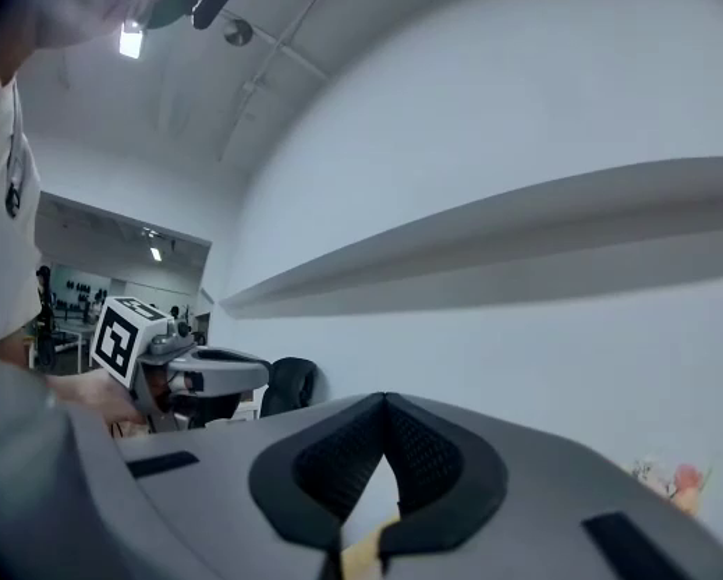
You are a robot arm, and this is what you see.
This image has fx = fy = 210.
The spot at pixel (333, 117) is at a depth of 899 mm.
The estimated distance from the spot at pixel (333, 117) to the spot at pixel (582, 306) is 1235 mm.
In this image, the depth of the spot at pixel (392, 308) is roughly 614 mm.
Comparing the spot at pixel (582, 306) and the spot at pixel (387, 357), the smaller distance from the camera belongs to the spot at pixel (582, 306).
